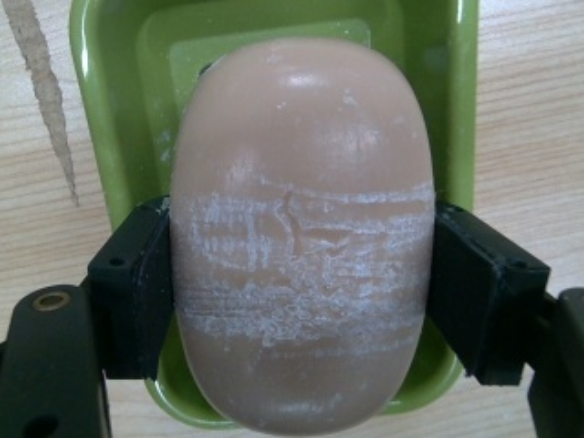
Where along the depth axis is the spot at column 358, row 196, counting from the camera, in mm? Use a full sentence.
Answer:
Along the camera's viewing axis, the spot at column 358, row 196 is 69 mm out.
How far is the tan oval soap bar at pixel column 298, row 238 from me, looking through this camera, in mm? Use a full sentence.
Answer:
Along the camera's viewing axis, the tan oval soap bar at pixel column 298, row 238 is 69 mm out.
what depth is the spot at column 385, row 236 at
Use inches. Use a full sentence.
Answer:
The camera sees the spot at column 385, row 236 at a depth of 2.9 in.
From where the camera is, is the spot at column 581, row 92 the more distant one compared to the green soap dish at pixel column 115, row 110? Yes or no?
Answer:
yes
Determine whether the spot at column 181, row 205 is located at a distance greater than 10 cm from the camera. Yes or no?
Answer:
no
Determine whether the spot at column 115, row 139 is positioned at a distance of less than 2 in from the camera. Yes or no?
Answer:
no
